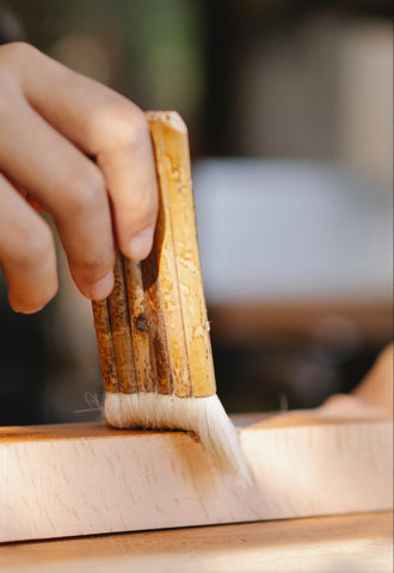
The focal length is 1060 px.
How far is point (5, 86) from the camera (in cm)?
36.7
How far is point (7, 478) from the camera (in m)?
0.403
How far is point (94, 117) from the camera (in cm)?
36.5
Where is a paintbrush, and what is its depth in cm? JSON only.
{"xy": [165, 320], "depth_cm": 40.1}
